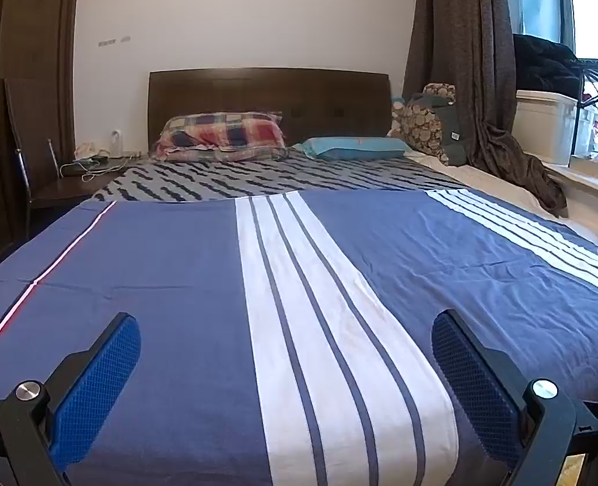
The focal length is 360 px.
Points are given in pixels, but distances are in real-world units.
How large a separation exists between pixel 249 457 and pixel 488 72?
1.770m

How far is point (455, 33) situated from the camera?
5.059ft

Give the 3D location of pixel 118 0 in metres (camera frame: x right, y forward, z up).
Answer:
(-1.130, 1.657, 1.493)

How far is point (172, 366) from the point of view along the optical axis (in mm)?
394

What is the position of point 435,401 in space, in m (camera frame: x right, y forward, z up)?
(0.148, 0.346, -0.175)

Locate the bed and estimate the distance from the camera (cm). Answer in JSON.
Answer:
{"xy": [195, 480], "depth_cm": 28.4}

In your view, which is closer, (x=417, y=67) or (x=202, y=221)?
(x=202, y=221)

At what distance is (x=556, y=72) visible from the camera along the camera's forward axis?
126.9 cm

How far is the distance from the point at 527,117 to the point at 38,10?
2.578 meters

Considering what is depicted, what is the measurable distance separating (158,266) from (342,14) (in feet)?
6.651

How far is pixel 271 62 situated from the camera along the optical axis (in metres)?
1.977

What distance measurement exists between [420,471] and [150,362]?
1.103ft

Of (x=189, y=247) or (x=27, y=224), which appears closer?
(x=189, y=247)

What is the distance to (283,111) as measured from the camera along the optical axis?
201.4cm

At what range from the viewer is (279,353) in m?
0.428

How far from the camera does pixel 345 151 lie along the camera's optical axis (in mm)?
1751

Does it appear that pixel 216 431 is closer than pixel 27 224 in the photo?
Yes

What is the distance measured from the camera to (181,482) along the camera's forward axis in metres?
0.281
